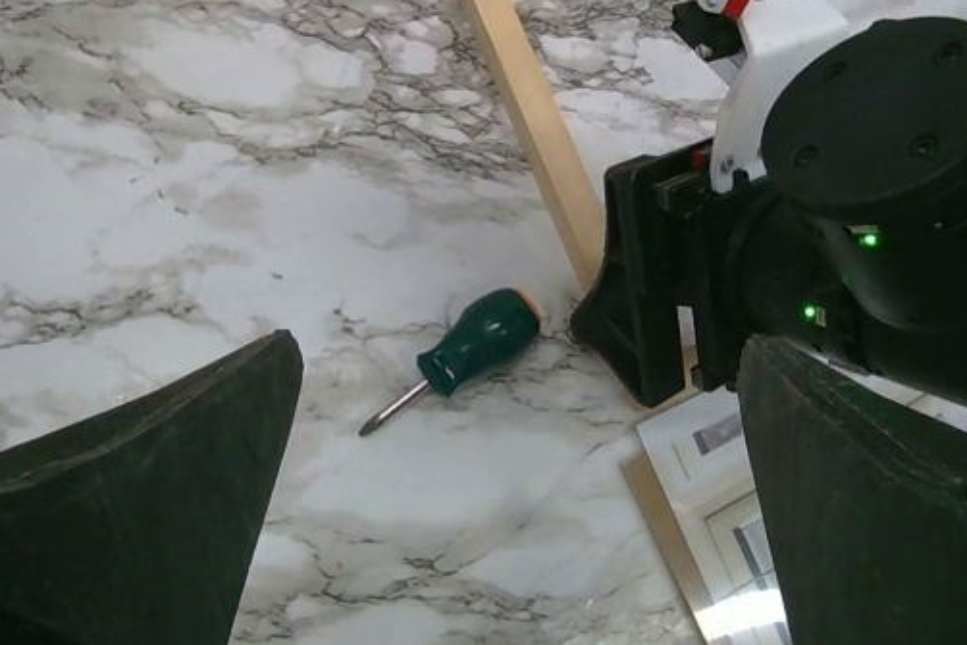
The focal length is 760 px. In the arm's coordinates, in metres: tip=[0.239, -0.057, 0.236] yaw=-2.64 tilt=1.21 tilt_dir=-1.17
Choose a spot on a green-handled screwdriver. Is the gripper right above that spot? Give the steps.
Green-handled screwdriver: pixel (496, 328)
Where the gripper would land: (417, 445)
Offset right in the image ≈ 0.030 m
Offset up in the image ≈ 0.051 m
Image right, in the arm's axes = (cos(yaw), sin(yaw)) = (cos(-2.64), sin(-2.64)) = (-0.877, -0.481)
Image up, in the arm's axes = (-sin(yaw), cos(yaw)) = (0.481, -0.877)
Move = offset right × image right + offset up × image up = 0.030 × (-0.877, -0.481) + 0.051 × (0.481, -0.877) = (-0.002, -0.059) m
New position = tip + move = (0.239, -0.057) + (-0.002, -0.059) = (0.237, -0.116) m
Length of the move = √((-0.002)² + (-0.059)²) = 0.059 m
Lined up (within 0.02 m)? 0.059 ≥ 0.02, so no
